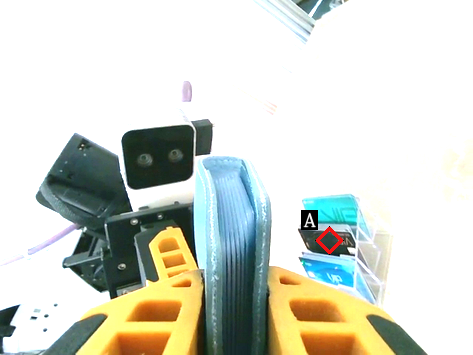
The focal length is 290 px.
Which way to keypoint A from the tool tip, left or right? right
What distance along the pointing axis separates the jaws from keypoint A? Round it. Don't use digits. twenty-two centimetres
